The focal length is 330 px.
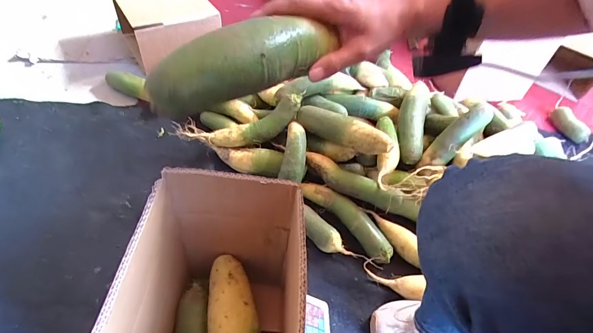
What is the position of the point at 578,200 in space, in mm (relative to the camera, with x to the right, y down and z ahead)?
(184, 22, 217)

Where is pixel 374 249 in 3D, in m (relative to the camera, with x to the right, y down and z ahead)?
(0.152, 0.162, 0.648)

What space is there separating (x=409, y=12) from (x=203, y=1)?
0.944 metres

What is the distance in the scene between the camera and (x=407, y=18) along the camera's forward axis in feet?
1.094

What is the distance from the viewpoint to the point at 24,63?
102.0 cm

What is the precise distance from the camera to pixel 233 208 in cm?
36.6

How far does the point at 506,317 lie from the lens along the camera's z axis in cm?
23.3

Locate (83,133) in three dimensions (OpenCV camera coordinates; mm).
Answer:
(-532, -82, 828)

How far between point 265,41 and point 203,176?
0.466 feet

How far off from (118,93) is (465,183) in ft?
3.201

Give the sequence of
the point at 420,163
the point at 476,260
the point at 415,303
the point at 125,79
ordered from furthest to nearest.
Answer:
the point at 125,79
the point at 420,163
the point at 415,303
the point at 476,260

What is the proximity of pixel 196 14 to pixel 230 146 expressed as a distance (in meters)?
0.623

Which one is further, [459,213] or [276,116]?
[276,116]

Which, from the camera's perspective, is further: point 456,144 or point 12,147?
point 12,147

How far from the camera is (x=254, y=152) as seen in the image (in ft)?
2.500

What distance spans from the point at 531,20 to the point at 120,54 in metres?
1.146

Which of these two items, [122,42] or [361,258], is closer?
[361,258]

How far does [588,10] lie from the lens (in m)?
0.285

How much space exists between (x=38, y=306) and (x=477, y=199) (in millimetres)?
696

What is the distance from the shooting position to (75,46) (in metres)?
1.080

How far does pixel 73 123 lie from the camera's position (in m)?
0.858

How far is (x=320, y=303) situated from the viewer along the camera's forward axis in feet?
1.892

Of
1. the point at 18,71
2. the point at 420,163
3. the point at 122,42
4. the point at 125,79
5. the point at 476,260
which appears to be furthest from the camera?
the point at 122,42
